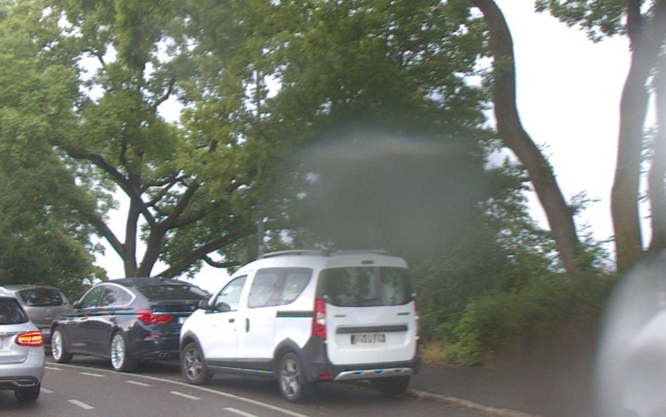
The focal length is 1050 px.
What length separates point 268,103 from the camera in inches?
962

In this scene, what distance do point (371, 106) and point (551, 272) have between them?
4.48 m

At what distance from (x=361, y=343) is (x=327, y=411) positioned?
0.97 metres

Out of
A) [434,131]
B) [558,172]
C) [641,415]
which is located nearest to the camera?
[641,415]

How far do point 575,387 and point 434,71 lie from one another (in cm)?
724

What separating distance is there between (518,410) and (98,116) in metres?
14.6

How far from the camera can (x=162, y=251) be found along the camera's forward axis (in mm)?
29922

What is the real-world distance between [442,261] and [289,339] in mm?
6265

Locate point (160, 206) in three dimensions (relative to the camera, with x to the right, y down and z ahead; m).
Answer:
(-5.75, -0.06, 34.73)

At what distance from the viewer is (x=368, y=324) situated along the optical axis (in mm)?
12814

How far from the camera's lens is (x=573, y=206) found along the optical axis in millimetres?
15893

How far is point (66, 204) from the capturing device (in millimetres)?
30374

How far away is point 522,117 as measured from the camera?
16218mm

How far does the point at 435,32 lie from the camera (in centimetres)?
1943

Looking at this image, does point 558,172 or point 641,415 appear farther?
point 558,172

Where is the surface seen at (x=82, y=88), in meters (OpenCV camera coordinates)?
(-5.64, -2.58, 23.60)

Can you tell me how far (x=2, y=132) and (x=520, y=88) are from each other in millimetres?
12015

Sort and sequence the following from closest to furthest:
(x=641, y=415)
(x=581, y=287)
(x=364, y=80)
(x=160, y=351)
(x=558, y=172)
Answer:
(x=641, y=415)
(x=581, y=287)
(x=558, y=172)
(x=160, y=351)
(x=364, y=80)

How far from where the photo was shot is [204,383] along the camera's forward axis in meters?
15.2

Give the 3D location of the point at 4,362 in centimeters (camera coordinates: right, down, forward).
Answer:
(-380, 169, 1190)

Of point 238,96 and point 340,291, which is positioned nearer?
point 340,291

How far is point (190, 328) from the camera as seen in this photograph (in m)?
15.5

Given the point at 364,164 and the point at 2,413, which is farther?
the point at 364,164
